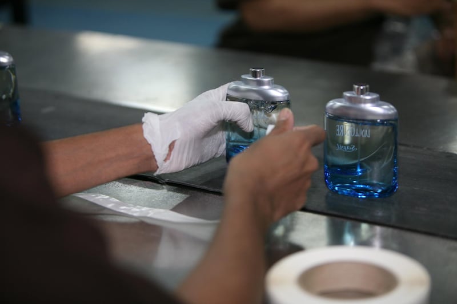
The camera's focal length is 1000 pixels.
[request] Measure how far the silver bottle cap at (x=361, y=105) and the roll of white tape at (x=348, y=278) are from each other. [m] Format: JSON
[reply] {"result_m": 0.217}
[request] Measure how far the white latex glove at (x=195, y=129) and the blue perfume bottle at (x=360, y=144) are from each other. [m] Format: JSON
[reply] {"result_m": 0.189}
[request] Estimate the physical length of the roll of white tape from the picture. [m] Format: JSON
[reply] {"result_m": 0.132}
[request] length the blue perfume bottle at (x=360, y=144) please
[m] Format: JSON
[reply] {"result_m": 0.112}
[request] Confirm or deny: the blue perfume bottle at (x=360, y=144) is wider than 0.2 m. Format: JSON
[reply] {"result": false}
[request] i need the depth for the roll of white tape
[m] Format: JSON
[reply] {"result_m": 0.823}
